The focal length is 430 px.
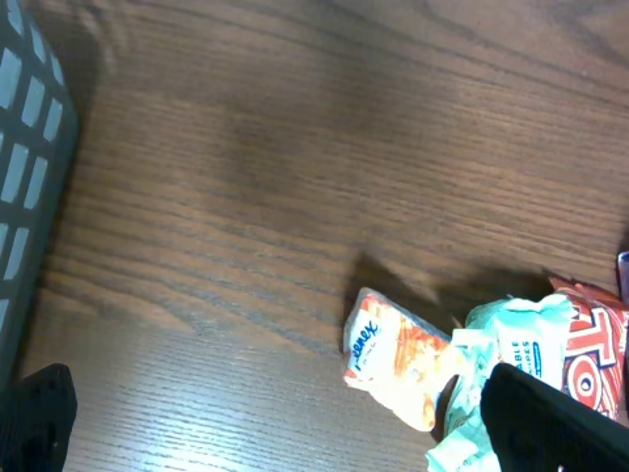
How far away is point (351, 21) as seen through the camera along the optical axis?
28.1 cm

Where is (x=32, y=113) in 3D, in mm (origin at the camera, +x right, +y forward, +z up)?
(-130, 184, 57)

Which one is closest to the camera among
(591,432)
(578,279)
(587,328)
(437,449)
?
(591,432)

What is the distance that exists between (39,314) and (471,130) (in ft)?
0.955

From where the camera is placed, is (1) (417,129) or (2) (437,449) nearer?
(2) (437,449)

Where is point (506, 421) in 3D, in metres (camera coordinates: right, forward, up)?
(0.039, 0.089, -0.038)

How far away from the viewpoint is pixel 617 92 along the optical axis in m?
0.295

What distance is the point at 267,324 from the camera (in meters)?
0.255

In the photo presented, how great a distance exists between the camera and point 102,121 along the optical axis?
257mm

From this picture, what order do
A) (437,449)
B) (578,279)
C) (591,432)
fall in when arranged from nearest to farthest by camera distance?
(591,432) → (437,449) → (578,279)

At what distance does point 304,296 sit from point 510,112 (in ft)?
0.585

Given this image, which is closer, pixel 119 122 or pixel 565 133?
pixel 119 122

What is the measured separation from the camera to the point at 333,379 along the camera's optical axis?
0.840 feet

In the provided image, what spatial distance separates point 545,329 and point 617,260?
89 millimetres

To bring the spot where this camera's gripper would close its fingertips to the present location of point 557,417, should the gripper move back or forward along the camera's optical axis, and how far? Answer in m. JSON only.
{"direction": "back", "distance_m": 0.021}

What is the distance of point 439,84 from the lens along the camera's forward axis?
0.283m

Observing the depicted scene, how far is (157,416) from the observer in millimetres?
243

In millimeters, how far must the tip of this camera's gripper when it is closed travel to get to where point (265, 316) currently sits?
163

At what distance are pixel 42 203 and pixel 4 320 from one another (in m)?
0.065

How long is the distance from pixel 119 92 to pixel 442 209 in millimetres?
217

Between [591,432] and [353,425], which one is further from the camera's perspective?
[353,425]

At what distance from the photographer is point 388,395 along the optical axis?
0.221m

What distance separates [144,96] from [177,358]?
165 millimetres

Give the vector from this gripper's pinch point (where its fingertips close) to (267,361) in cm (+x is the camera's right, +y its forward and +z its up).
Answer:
(-1.9, 15.8, -4.1)

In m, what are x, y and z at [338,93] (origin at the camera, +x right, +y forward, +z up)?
(0.015, 0.275, 0.091)

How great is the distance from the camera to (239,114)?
0.875 feet

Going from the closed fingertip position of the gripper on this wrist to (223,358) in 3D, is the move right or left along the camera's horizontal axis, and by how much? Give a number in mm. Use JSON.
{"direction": "left", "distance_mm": 46}
